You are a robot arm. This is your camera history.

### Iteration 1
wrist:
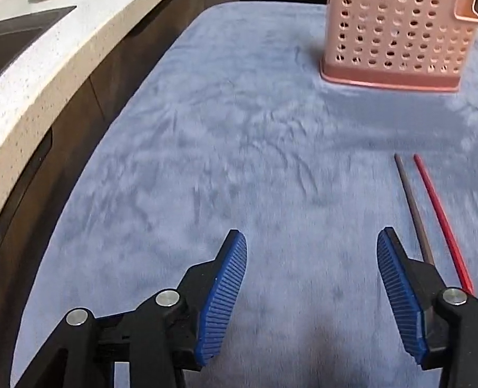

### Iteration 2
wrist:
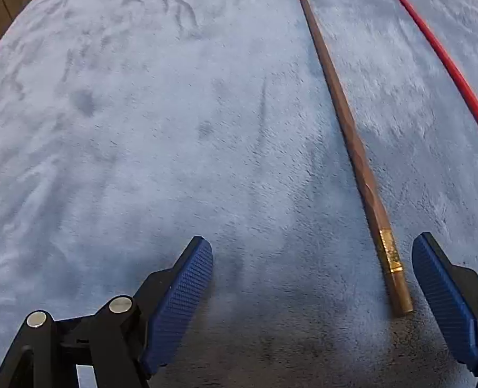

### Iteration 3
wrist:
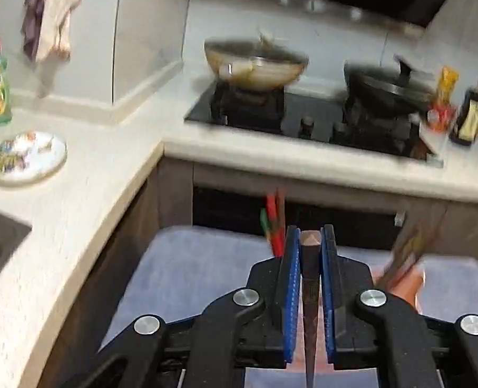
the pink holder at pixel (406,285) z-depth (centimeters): 36
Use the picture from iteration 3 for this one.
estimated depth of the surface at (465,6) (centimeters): 90
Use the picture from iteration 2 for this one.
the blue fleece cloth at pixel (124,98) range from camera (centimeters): 18
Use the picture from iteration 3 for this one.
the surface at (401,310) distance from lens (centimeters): 7
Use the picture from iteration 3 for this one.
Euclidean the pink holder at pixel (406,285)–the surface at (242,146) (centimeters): 51
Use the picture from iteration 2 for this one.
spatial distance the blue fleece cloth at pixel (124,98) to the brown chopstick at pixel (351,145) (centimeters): 13
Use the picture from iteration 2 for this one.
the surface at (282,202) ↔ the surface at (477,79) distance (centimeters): 16
